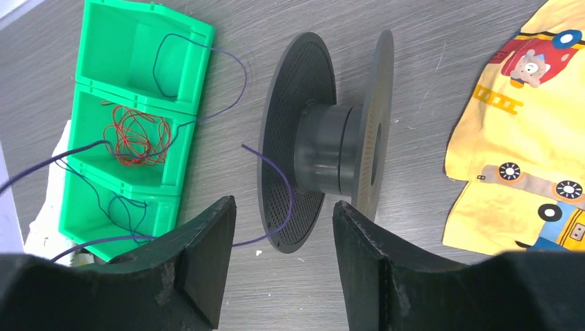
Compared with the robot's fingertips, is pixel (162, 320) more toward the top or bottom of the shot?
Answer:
Pixel (162, 320) is closer to the bottom edge than the robot's fingertips.
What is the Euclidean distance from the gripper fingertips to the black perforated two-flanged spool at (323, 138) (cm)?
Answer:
10.3 centimeters from the fingertips.
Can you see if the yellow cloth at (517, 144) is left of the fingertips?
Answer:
no
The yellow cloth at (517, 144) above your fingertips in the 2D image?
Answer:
Yes.
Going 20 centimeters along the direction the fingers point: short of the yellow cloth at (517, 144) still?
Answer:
no
